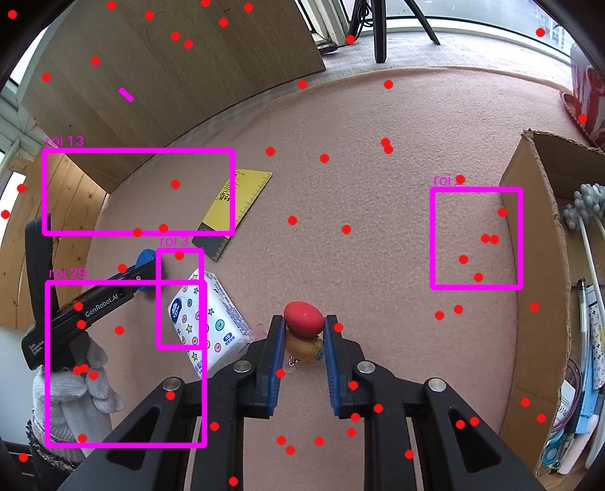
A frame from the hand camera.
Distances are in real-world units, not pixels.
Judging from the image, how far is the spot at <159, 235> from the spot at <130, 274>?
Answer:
9.3 centimeters.
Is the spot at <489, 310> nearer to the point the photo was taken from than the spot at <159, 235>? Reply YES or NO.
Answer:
YES.
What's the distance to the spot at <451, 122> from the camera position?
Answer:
16.0 centimeters.
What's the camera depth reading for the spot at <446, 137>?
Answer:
15.8 centimeters.
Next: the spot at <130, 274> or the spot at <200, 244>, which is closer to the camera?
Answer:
The spot at <130, 274>.
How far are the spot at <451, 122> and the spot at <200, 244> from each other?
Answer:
27.7 centimeters.
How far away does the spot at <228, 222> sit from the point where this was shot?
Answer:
21.0 centimeters.
